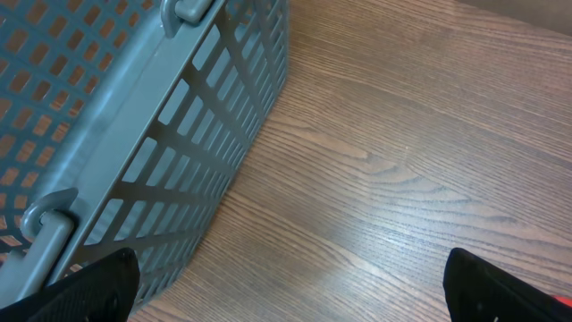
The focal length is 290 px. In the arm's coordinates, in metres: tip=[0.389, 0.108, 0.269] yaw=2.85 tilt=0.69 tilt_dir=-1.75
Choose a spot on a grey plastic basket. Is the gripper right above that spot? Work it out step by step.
Grey plastic basket: pixel (139, 89)
Spot straight below the gripper: (306, 239)
Offset right in the picture ≈ -0.067 m
Offset up in the picture ≈ 0.072 m
Picture right, in the arm's axes = (cos(yaw), sin(yaw)) = (cos(2.85), sin(2.85)) = (-0.958, 0.287)
Picture up, in the arm's axes = (-sin(yaw), cos(yaw)) = (-0.287, -0.958)
Move = offset right * picture right + offset up * picture up = -0.067 * (-0.958, 0.287) + 0.072 * (-0.287, -0.958) = (0.044, -0.088) m
Goal = tip + move = (0.389, 0.108) + (0.044, -0.088) = (0.433, 0.020) m
Length of the move = sqrt(0.044^2 + (-0.088)^2) = 0.098 m
Lined up (within 0.02 m)? 0.098 >= 0.02, so no
